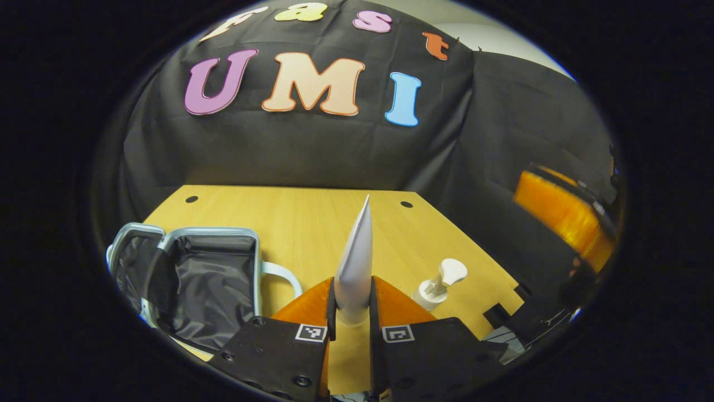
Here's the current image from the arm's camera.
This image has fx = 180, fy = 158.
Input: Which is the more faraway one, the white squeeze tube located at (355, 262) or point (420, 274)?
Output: Point (420, 274), I'd say.
